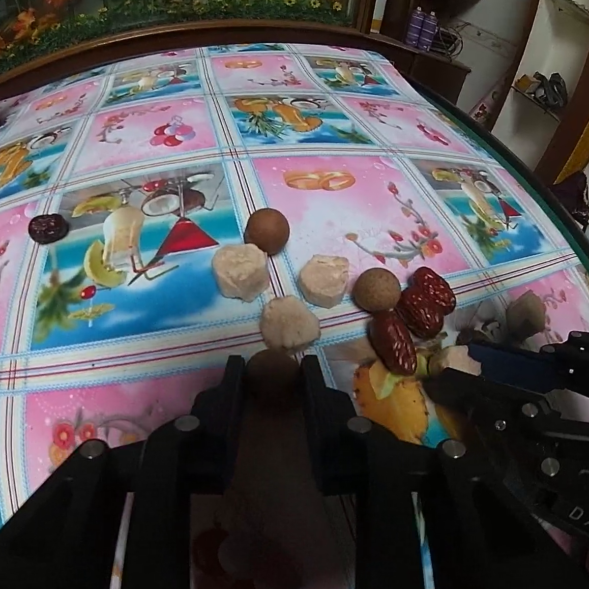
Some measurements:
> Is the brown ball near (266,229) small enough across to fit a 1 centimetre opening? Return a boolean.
false
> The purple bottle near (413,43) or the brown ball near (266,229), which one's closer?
the brown ball
